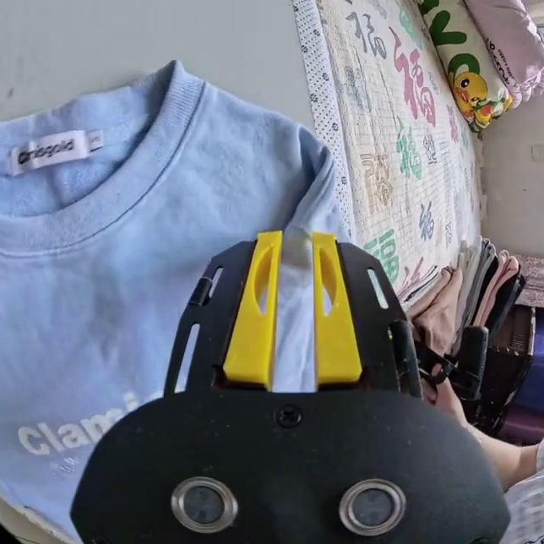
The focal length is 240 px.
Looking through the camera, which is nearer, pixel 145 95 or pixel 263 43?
pixel 145 95

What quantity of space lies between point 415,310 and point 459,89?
2.994 ft

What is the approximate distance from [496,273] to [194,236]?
3.124 feet

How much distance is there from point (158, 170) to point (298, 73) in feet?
0.66

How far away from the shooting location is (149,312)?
17.7cm

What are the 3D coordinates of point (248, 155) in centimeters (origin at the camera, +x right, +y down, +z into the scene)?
(-2.2, -10.3, 19.4)

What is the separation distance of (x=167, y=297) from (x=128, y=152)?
11.4 centimetres

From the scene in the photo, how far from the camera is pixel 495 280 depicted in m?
0.61

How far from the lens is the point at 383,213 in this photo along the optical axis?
1.134 feet

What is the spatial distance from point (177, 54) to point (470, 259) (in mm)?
959

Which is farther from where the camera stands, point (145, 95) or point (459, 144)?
point (459, 144)

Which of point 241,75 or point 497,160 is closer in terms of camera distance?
point 241,75

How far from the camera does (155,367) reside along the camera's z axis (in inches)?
7.31

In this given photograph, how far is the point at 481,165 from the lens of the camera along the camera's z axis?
3.241ft

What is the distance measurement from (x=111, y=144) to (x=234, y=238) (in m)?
0.12

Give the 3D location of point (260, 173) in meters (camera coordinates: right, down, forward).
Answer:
(-0.012, -0.090, 0.205)

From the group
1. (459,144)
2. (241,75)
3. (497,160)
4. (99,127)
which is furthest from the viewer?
(497,160)

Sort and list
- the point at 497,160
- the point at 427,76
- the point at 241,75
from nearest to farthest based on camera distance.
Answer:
the point at 241,75, the point at 427,76, the point at 497,160

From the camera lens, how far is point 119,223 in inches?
5.89

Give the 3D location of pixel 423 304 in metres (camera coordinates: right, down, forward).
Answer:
(0.287, 0.073, 0.398)

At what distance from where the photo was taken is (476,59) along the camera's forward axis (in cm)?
41.0

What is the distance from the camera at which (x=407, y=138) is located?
1.205 ft

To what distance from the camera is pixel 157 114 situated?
13.9 cm
